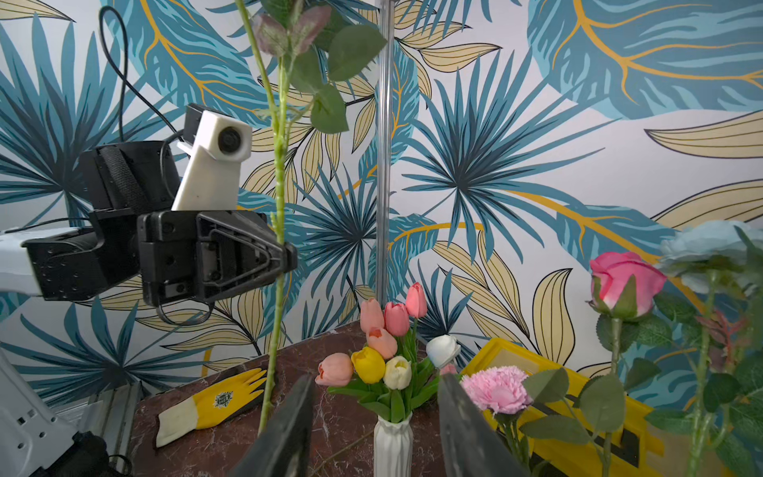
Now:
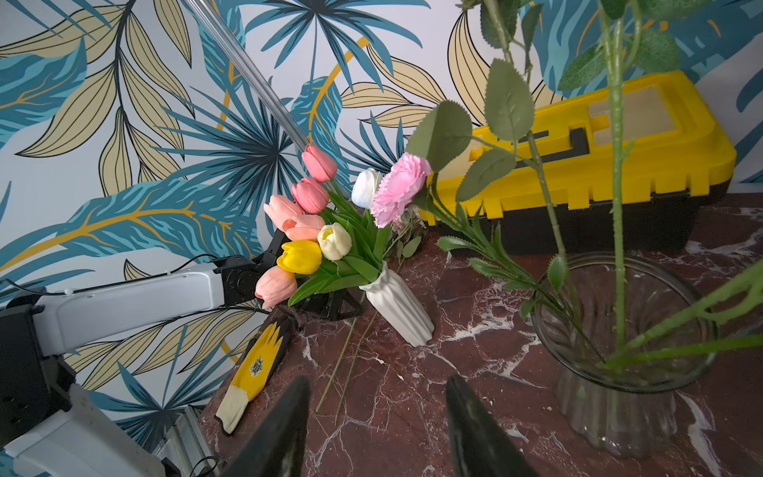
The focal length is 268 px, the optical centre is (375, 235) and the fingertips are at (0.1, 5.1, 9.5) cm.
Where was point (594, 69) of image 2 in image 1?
[679, 426]
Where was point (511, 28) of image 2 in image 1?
[623, 347]
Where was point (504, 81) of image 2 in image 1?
[612, 390]
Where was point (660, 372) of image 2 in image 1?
out of view
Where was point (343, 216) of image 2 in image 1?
[410, 353]
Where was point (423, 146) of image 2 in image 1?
[533, 388]
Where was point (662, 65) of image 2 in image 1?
[739, 471]
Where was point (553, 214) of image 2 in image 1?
out of view
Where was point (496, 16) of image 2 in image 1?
[617, 334]
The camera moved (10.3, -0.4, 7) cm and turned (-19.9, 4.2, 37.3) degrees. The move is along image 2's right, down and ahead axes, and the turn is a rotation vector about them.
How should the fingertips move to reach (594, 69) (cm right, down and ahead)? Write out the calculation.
Match in image 1: (679, 426)
Lens distortion: small, but non-square pixels can throw off triangulation
Depth ≈ 18.1 cm
Right of the camera ≈ 14.8 cm
Down from the camera ≈ -10.4 cm
Offset = (right, down, depth) - fingertips = (14.8, -10.4, 18.1) - (0.1, 5.1, 9.5) = (14.7, -15.5, 8.6) cm
Is that point where the fingertips would close? no
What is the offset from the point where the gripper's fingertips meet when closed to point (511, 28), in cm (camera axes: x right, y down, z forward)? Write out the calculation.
Match in image 1: (623, 347)
Lens distortion: small
Without the rotation = (623, 347) rotated by (19.9, -4.2, -37.3) degrees = (581, 95)
Shift in x = 581 - 511 = 70 px
Pixels from centre = 581 - 375 = 206 px
Depth = (focal length * move right - pixels from centre * move ahead) / shift = (268 * 10.3 - 206 * 7) / 70 = (2760.4 - 1442) / 70 = 1318.4 / 70 = 18.8 cm
Right of the camera ≈ 9.6 cm
Down from the camera ≈ -13.5 cm
Offset = (right, down, depth) - fingertips = (9.6, -13.5, 18.8) - (0.1, 5.1, 9.5) = (9.5, -18.6, 9.3) cm
Is that point where the fingertips would close? no
